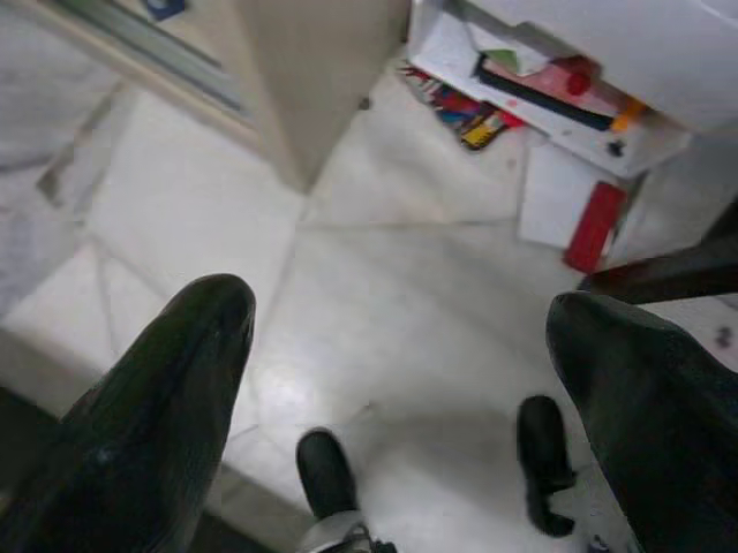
Prompt: Pixel x=569, y=23 vs the red strip @ x=594, y=225: is the first one farther from the camera? True or false?
Response: false

Prompt: Tell me the distance from the camera to pixel x=459, y=145. Answer in centimeters. A rough figure will do.
Response: 69 cm

Prompt: Who's closer to the camera, pixel x=693, y=113 or pixel x=639, y=120?
Response: pixel x=693, y=113

Prompt: What's the z-distance of the pale floor @ x=382, y=334 from the camera? Answer in centimeters. A rough figure will do.
Response: 67 cm

Prompt: Estimate depth: pixel x=291, y=512. Answer in centimeters. A rough figure will do.
Response: 64 cm

Prompt: Please tell me the depth of pixel x=314, y=501 as seen from the camera. Answer in centimeters. A rough figure will do.
Response: 60 cm

Prompt: Can you tell how far pixel x=616, y=235 is from the camera? Answer in centimeters. A rough figure will do.
Response: 66 cm

Prompt: I need the actual distance from the red strip @ x=594, y=225 to pixel x=616, y=235, not the on-screen one. Answer in centimeters. A rough figure will do.
Response: 3 cm

